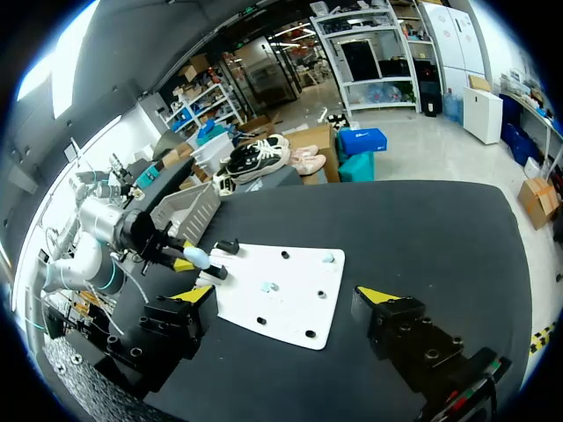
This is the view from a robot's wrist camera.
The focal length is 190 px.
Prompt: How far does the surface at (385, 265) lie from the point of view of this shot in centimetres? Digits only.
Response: 25

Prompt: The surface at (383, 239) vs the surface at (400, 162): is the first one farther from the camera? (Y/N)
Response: N

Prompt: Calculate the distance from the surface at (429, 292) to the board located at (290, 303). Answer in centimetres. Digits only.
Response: 21

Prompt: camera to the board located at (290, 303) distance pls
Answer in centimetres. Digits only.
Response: 26

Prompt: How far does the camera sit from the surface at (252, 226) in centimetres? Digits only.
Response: 43

